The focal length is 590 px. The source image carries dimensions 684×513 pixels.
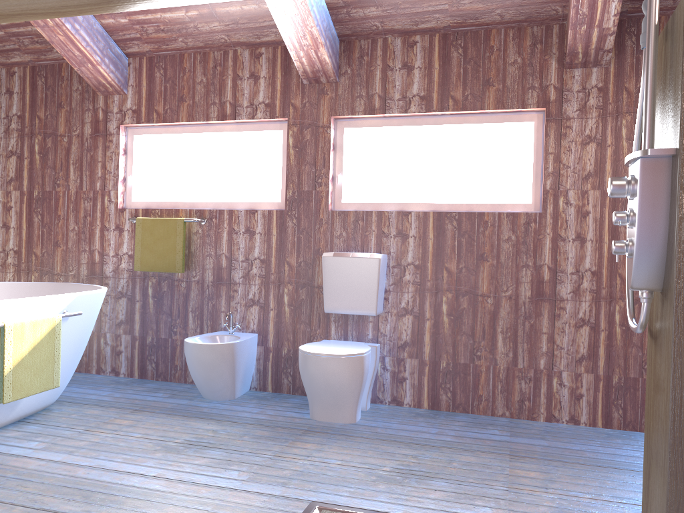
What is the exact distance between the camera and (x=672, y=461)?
1.25 meters

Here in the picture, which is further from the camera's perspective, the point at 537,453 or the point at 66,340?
the point at 66,340

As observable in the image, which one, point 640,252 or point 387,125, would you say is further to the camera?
point 387,125

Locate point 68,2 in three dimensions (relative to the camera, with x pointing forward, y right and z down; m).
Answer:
(2.62, -1.21, -1.12)

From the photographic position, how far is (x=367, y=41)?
11.8 feet

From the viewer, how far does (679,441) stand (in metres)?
1.24

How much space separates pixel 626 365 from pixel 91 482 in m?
2.66

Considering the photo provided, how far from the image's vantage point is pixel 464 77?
3.43m

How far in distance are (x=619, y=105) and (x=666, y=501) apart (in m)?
2.48

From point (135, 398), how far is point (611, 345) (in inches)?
107

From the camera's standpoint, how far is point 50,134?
430 cm

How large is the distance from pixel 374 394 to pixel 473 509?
1483mm

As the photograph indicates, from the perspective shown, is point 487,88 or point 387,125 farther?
point 387,125

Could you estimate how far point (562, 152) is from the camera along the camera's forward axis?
10.7 ft

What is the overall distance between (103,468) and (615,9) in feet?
10.2

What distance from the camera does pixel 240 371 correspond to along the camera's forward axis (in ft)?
11.7

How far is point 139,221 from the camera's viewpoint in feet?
13.0

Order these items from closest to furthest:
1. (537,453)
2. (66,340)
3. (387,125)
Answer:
(537,453), (66,340), (387,125)

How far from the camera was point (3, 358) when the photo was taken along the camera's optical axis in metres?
2.58

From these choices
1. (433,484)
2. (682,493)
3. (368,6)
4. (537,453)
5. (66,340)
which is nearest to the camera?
(682,493)

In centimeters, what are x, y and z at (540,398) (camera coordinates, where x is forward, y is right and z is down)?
(330, 110, 79)

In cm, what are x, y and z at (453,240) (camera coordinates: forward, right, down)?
(344, 65, -9)

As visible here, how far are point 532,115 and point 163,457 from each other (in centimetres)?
263
